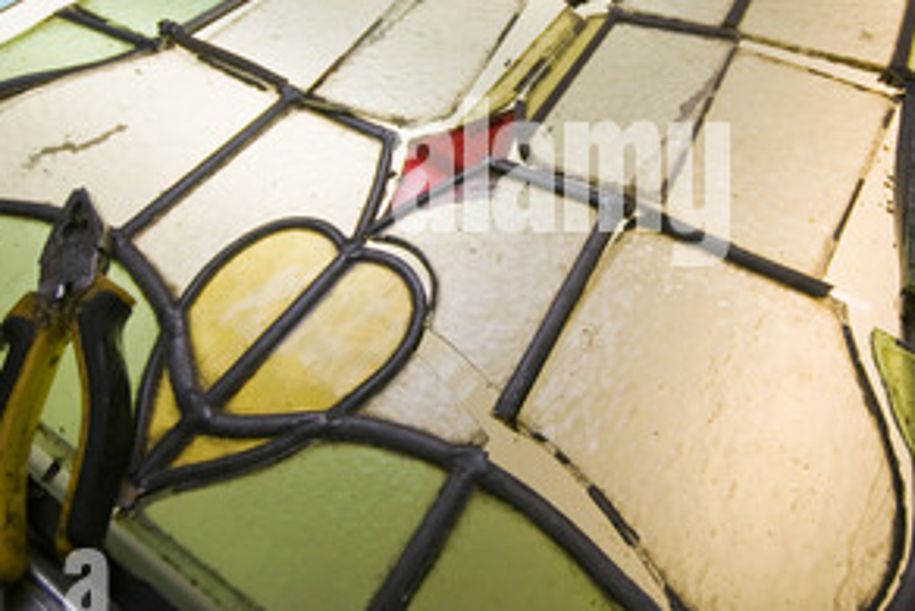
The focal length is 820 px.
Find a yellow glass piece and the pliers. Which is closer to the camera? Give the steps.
Yellow glass piece: at (631, 108), depth ≈ 42.8 cm
Pliers: at (26, 399), depth ≈ 30.7 cm
Comparison: 30.7 < 42.8
Closer to the camera: pliers
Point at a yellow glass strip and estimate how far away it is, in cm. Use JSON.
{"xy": [528, 67], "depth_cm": 45.4}
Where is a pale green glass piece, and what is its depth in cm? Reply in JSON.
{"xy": [725, 440], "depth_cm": 31.2}
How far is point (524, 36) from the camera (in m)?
0.475
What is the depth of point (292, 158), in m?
0.411
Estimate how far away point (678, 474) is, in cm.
30.5
